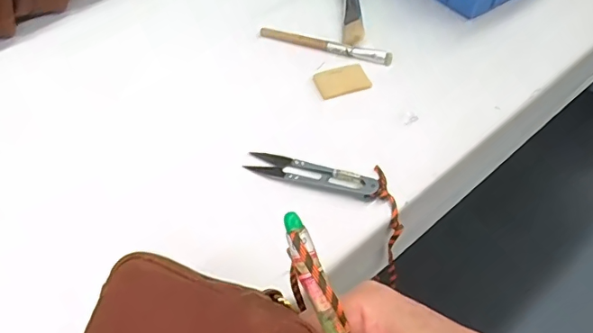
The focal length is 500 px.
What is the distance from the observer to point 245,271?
37.0 centimetres

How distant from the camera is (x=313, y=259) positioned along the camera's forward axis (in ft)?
0.83

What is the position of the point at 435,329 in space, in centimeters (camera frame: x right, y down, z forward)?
(6.8, 8.0, 24.4)

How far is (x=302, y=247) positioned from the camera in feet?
0.82

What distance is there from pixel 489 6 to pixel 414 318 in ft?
1.26

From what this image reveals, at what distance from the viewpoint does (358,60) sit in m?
0.48

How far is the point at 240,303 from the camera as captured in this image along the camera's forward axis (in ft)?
0.81

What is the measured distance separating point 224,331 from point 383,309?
0.260 feet

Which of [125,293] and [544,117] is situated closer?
[125,293]

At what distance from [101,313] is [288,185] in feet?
0.59

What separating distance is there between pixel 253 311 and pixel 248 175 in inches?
6.30

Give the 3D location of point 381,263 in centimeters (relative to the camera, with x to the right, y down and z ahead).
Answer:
(6.7, 7.6, 39.6)

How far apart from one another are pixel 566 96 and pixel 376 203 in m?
0.34

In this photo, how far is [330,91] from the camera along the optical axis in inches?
17.80

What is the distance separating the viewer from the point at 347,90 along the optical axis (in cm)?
45.0

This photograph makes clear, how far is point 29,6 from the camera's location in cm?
48.6

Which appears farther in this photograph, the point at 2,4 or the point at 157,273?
the point at 2,4

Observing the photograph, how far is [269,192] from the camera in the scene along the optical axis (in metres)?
0.38

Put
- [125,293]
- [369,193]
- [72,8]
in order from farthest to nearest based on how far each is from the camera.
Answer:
[72,8]
[369,193]
[125,293]

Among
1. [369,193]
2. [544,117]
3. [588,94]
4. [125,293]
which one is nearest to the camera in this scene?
[125,293]

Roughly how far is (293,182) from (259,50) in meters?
0.24

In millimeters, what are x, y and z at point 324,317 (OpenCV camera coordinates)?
(14, 76, 252)
